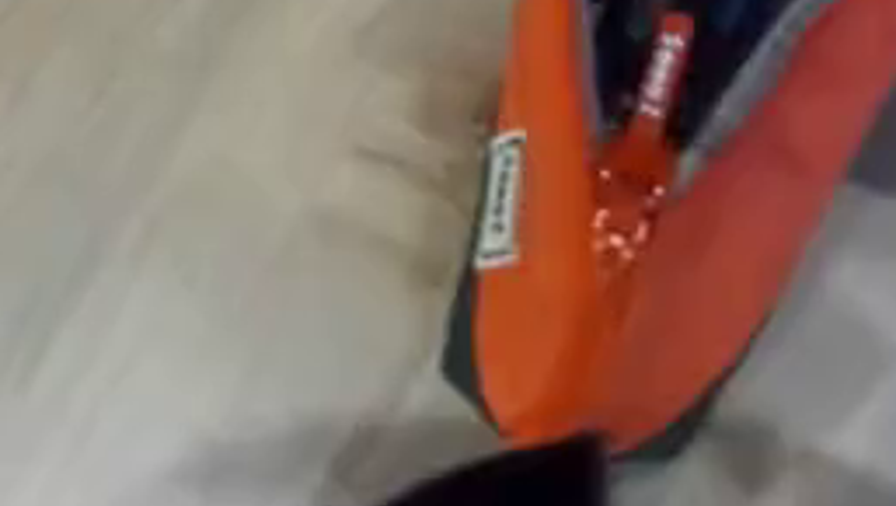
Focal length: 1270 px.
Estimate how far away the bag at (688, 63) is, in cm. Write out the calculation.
Physical span ≈ 9.7 cm
Edges: (517, 12), (874, 120)
Span in pixels = sqrt((874 - 517)^2 + (120 - 12)^2) = 373 px
Depth = focal length * physical span / span in pixels = 1270 * 9.7 / 373 = 33.0 cm
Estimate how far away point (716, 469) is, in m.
0.383
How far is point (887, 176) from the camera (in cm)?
39.5
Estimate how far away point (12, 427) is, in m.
0.377
